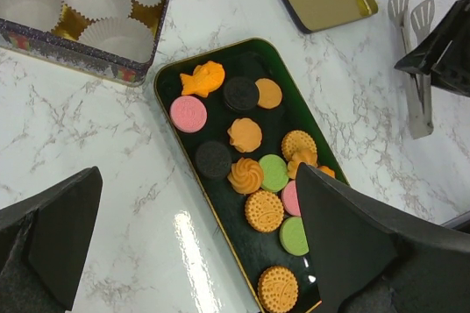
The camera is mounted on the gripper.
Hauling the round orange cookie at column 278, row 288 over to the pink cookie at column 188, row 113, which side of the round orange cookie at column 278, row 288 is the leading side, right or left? left
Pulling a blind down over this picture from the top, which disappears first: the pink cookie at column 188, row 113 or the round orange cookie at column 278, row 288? the pink cookie
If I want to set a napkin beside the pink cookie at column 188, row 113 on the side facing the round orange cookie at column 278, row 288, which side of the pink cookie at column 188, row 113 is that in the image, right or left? right
